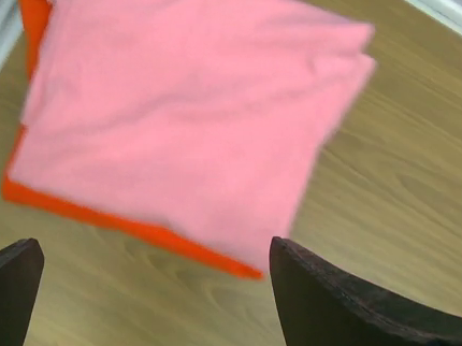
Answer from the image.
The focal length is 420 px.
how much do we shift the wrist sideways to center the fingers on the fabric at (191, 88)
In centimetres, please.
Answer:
2 centimetres to the right
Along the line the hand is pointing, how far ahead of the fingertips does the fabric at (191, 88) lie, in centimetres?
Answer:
about 20 centimetres
